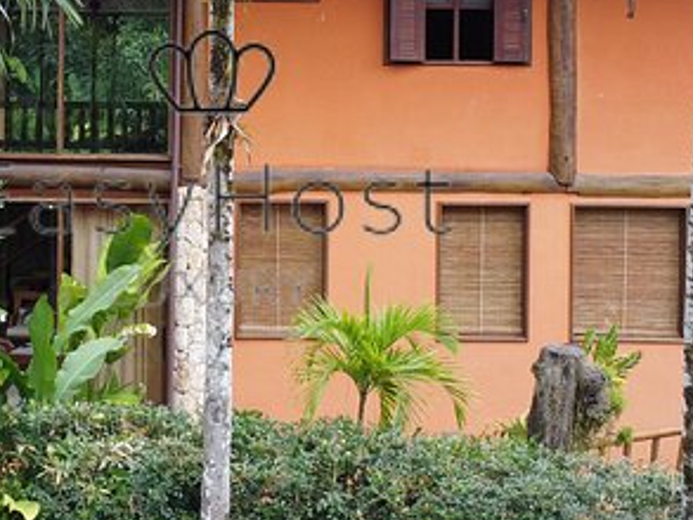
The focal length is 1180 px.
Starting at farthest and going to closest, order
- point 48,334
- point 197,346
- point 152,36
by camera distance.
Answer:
point 152,36 > point 197,346 > point 48,334

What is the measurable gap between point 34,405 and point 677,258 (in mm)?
8145

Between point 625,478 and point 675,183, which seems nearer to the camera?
point 625,478

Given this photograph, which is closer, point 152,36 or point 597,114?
point 597,114

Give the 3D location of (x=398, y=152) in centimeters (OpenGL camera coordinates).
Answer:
(50, 107, -1176)

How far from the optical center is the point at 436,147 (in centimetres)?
1182

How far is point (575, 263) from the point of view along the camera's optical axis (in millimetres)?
12042

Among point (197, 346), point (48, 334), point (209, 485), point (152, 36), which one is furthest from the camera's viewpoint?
point (152, 36)

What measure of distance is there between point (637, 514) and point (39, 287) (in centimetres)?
993

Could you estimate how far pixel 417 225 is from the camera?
1177 cm

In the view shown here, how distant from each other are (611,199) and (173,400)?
15.6ft

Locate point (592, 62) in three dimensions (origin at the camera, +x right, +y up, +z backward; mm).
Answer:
(2414, 1968, -11920)

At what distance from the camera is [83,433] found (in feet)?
17.9

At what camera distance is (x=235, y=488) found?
206 inches

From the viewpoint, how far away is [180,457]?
17.4 ft

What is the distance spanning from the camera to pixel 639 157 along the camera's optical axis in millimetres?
12048

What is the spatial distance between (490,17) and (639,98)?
1661 mm

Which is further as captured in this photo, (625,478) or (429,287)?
(429,287)

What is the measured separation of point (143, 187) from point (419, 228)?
276 cm

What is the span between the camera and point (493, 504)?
5178 millimetres

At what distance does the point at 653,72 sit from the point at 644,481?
24.1ft

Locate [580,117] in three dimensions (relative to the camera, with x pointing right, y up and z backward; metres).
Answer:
(2.30, 1.43, -11.96)

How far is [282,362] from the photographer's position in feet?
38.5
